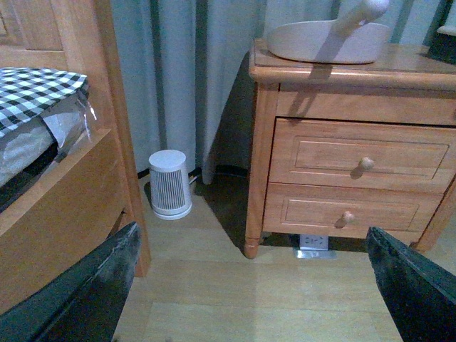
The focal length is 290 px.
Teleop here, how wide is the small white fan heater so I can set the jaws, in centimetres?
12.7 centimetres
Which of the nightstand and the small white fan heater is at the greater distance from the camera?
The small white fan heater
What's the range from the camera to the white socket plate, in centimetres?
83.1 centimetres
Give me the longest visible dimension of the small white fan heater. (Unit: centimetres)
22.4 centimetres
